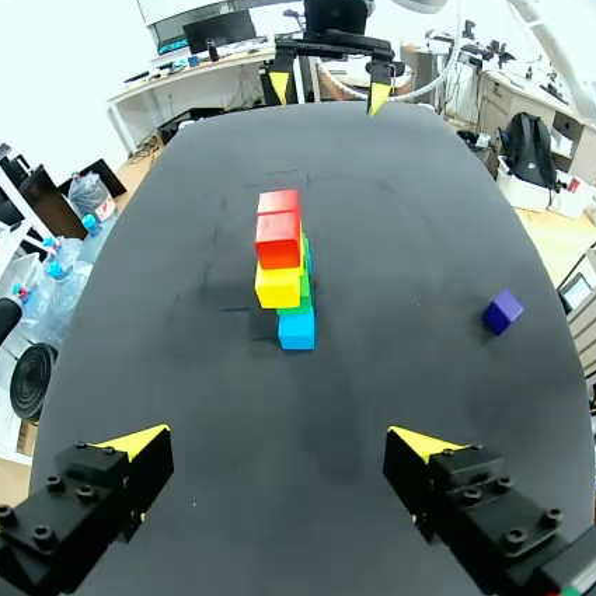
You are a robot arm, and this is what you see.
If a line-scan sensor read this frame column by column starting from the right edge, which would it capture first, the red cube seen at (278,240) or the small purple cube seen at (505,309)?
1) the red cube
2) the small purple cube
Answer:
2) the small purple cube
Looking at this photo, which side of the small purple cube seen at (505,309) holds the blue cube seen at (296,327), left or right?
1) left
2) right
Answer:
1) left
